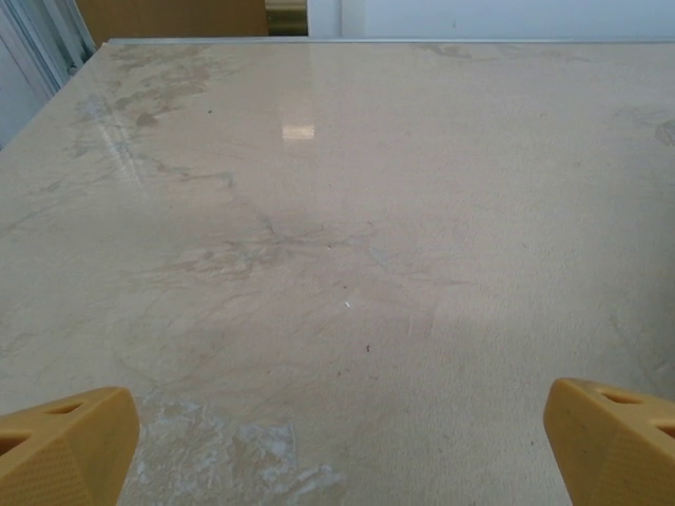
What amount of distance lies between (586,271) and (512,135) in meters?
0.116

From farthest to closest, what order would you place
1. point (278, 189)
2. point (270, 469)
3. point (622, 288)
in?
1. point (278, 189)
2. point (622, 288)
3. point (270, 469)

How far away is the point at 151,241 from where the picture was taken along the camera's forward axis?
22.3cm

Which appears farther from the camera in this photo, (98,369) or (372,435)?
(98,369)

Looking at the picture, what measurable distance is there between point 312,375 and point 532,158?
19.6 cm

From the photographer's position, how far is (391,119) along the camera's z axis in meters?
0.294

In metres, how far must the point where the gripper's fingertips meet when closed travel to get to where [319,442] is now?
0.071

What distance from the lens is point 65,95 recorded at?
331 mm

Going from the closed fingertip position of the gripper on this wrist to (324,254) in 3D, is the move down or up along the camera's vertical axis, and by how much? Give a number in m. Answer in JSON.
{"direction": "up", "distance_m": 0.032}

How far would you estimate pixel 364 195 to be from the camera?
243mm

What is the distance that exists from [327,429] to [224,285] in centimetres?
8.6

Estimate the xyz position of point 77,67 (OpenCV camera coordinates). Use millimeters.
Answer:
(-262, -187, 416)

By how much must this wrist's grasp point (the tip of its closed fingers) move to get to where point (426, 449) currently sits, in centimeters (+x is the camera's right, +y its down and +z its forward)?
(3.4, 4.0, 5.7)

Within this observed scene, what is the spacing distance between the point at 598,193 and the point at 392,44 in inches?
9.01

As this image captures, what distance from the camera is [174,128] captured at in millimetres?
295

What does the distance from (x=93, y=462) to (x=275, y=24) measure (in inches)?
19.20

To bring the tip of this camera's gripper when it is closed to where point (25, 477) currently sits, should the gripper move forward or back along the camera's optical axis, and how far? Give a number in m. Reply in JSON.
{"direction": "back", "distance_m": 0.031}

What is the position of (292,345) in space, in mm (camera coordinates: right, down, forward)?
(-18, 42, 181)

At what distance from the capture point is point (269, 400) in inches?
6.49

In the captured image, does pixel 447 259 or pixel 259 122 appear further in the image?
pixel 259 122

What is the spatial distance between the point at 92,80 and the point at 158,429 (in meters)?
0.317

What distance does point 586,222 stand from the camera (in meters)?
0.223

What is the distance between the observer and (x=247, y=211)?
9.31 inches

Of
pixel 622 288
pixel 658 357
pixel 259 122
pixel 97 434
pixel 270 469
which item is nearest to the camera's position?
pixel 97 434

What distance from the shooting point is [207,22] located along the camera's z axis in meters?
0.447

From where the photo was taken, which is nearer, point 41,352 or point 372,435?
point 372,435

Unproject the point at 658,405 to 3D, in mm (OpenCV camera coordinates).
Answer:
(60, 28, 75)
